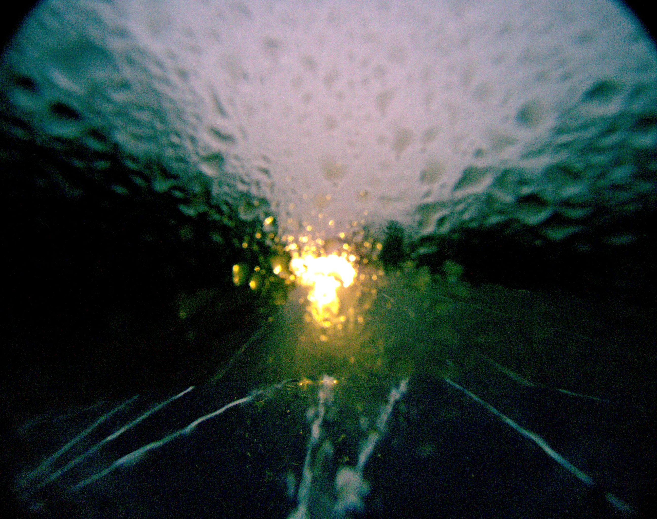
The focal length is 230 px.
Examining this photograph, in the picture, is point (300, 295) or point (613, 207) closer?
point (300, 295)

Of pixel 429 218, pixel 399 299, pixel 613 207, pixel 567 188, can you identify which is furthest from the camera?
pixel 429 218

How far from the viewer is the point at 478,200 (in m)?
35.2

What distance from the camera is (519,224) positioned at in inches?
714

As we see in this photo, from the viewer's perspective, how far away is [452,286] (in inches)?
475

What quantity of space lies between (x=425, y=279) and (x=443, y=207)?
2808 centimetres

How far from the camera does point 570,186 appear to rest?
1532cm

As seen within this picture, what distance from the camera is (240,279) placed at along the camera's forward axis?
17.0 meters

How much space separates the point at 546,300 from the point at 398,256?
29.9 meters

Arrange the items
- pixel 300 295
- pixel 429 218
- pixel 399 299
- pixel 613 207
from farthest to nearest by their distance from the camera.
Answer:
pixel 429 218, pixel 613 207, pixel 300 295, pixel 399 299

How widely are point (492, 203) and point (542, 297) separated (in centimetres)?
3339

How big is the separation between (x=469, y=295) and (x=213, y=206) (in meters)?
15.3

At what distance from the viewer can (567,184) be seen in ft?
50.4

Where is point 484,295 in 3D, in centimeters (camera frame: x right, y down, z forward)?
(620, 133, 927)

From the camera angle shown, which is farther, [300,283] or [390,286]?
[300,283]

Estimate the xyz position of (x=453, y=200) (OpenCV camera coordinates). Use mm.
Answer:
(21093, -10420, 39357)

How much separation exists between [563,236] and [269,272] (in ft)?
82.0

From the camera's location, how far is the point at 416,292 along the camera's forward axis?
10.5 metres

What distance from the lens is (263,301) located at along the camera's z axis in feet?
31.0

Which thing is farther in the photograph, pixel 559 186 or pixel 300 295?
pixel 559 186

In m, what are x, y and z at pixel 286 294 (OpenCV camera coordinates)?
(-2.19, 1.63, 11.72)

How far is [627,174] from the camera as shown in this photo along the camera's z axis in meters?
21.9

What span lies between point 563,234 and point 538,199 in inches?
160
